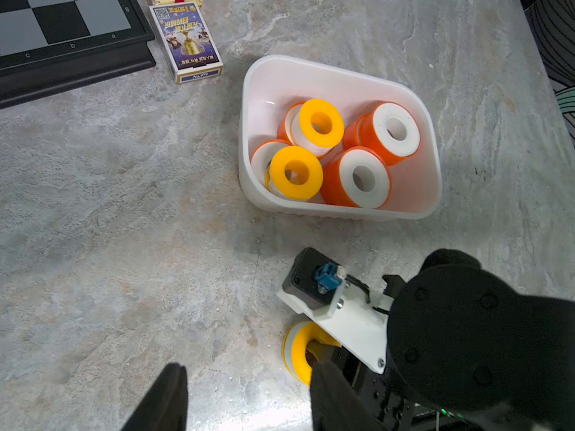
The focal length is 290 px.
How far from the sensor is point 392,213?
0.33 m

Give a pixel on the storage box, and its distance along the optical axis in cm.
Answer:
(332, 73), 35.2 cm

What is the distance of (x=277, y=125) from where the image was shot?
371 millimetres

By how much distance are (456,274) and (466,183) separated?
15.10 inches

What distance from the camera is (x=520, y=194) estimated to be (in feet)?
1.72

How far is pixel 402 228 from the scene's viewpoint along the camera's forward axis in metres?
0.41

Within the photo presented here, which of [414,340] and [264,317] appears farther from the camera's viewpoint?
[264,317]

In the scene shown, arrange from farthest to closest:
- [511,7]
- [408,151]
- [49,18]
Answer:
[511,7] → [408,151] → [49,18]

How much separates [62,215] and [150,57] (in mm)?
193

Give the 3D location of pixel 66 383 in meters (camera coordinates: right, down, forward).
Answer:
(-0.194, 0.137, 0.228)

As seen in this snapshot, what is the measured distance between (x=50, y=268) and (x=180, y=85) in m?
0.23

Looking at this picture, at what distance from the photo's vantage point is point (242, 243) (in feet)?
1.06

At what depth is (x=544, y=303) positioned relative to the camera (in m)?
0.13

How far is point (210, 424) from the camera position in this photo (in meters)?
0.27

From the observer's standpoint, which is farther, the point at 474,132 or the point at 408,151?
the point at 474,132

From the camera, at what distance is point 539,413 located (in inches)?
4.67

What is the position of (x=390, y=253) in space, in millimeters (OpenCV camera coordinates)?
(131, 46, 397)

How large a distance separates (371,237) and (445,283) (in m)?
0.24
